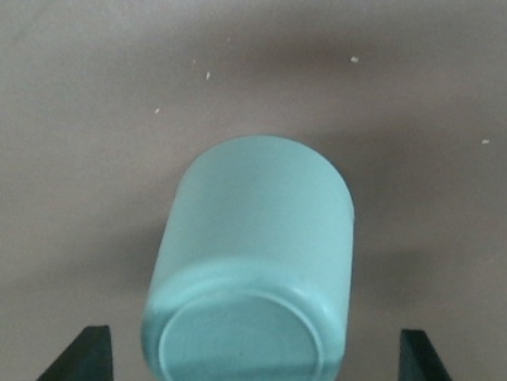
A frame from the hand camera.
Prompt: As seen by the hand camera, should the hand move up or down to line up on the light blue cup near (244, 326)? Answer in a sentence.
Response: In the wrist camera image, pointing straight at the light blue cup requires the gripper to move up.

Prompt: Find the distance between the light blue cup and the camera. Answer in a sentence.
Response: Looking through the camera, the light blue cup is about 12.4 cm away.

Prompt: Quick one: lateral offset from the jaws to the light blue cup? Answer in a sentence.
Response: The sideways correction needed to align the end effector with the light blue cup is 0.2 cm to the left.

